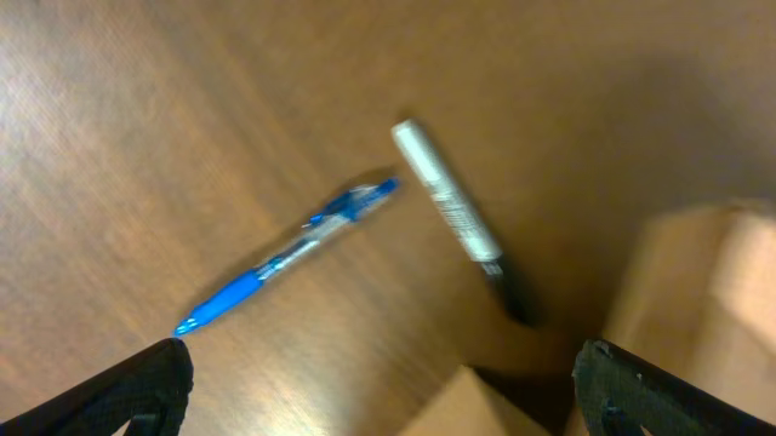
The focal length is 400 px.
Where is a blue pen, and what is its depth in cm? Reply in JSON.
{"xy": [365, 198], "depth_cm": 21.5}
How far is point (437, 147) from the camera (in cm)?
21.8
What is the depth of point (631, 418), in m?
0.077
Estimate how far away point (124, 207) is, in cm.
20.5
